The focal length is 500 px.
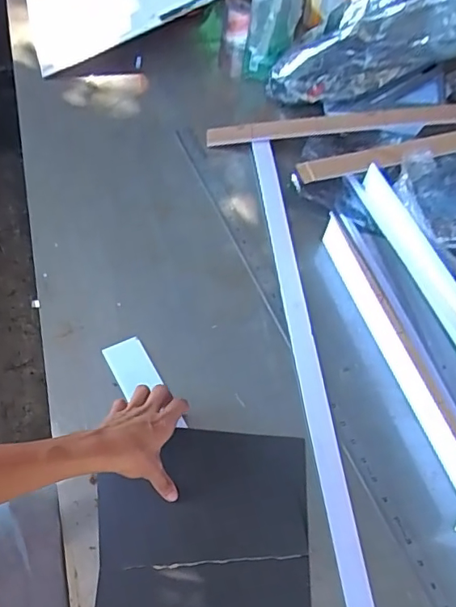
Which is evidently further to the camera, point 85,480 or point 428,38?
point 428,38

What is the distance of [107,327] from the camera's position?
682mm

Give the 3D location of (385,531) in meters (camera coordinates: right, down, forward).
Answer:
(0.181, 0.266, 0.567)

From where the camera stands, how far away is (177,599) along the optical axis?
465 mm

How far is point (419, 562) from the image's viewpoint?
542mm

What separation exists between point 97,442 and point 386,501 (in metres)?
0.353

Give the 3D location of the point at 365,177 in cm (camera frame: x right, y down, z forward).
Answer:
(18.7, -15.9, 87.6)

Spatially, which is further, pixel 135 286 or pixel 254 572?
pixel 135 286

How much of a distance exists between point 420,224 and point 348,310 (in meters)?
0.143

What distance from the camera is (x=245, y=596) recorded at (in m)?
0.478

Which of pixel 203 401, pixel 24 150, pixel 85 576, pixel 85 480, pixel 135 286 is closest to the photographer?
pixel 85 576

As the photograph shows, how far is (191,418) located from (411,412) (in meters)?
0.277

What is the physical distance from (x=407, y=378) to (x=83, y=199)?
1.791 ft

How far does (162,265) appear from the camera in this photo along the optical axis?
75.9 centimetres

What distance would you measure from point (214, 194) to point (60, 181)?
24.6 cm

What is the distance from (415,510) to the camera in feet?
1.906

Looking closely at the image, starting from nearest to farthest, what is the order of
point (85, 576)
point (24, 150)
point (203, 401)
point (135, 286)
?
point (85, 576), point (203, 401), point (135, 286), point (24, 150)

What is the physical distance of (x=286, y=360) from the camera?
678 mm

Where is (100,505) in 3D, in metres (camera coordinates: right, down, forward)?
(-0.142, 0.227, 0.513)

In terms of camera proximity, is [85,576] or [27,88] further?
[27,88]

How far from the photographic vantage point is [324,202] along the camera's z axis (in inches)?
33.34

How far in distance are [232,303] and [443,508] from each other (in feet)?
1.204

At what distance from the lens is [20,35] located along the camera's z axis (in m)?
1.080
